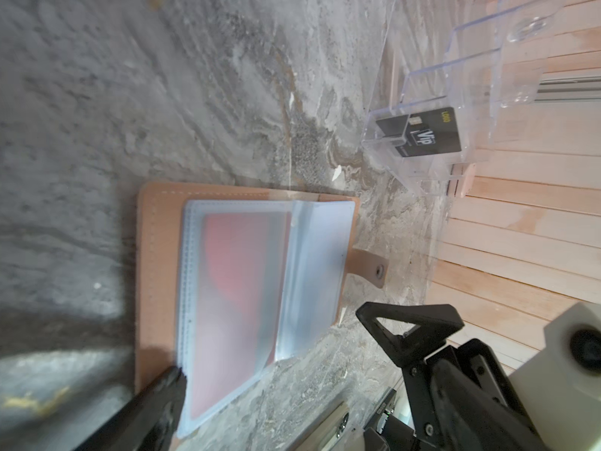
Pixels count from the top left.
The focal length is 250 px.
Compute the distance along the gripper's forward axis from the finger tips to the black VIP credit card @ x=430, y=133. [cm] Approx. 15.6 cm
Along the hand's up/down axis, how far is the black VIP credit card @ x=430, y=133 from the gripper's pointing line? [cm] Up: 6.1 cm
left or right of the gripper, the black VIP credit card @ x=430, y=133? Right
